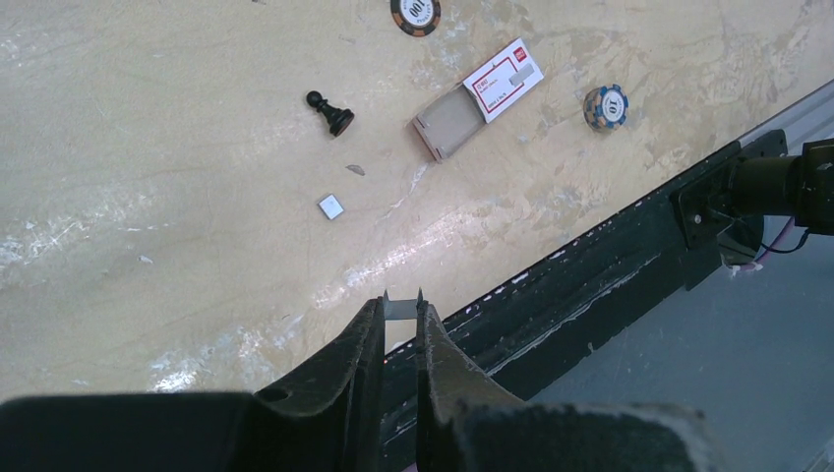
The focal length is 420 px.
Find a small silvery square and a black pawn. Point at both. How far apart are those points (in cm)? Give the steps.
Small silvery square: at (330, 206), depth: about 30.0 cm
Black pawn: at (330, 112), depth: about 28.6 cm
Gap across the image: about 6.3 cm
Depth gap = 30.0 - 28.6 = 1.4 cm
Distance = sqrt(gap across the image^2 + depth gap^2) = sqrt(6.3^2 + 1.4^2) = 6.5 cm
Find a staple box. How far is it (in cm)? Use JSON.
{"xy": [479, 96], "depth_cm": 33.0}
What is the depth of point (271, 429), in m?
0.04
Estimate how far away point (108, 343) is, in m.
0.26
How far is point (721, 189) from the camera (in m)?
0.46
